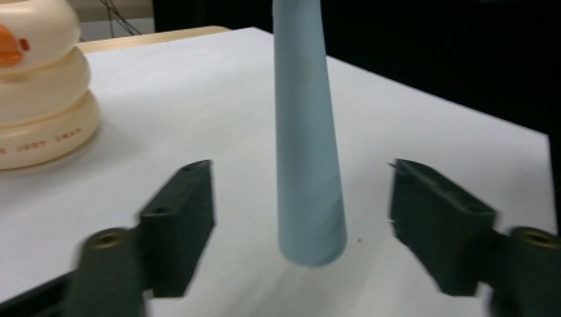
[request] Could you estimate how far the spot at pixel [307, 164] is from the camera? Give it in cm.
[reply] 12.5 cm
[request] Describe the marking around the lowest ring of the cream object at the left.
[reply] small reddish-brown printed characters
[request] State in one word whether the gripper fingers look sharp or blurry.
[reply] blurry
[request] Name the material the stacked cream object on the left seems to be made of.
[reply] smooth, glossy plastic or ceramic
